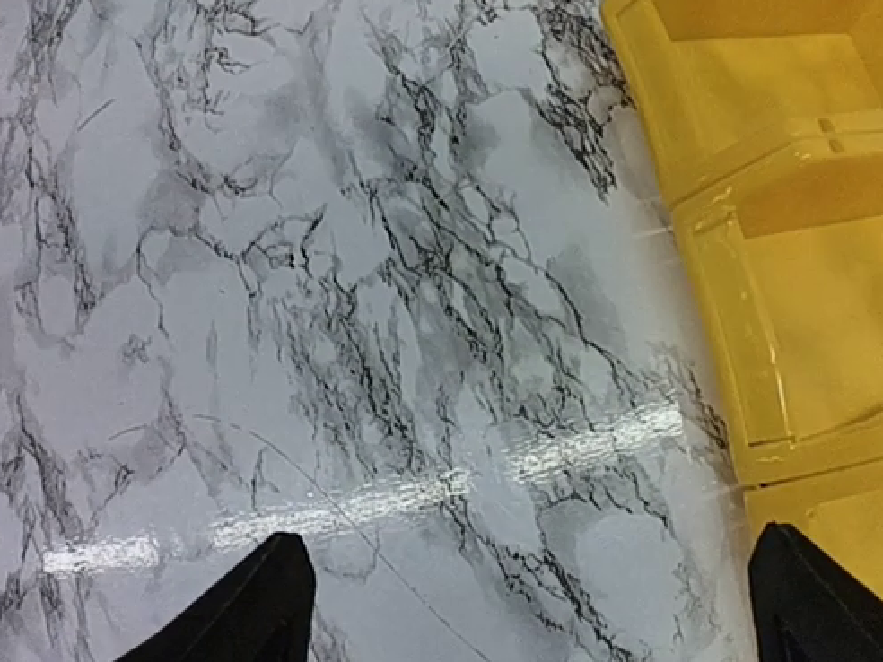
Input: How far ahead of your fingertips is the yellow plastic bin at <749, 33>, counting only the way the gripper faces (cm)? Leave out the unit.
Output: 28.6
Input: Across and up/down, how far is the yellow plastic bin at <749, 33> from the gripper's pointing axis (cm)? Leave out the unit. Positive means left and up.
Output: [-12.7, 6.1]
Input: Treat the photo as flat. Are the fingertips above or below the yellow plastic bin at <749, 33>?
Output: below
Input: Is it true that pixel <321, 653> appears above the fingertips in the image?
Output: no
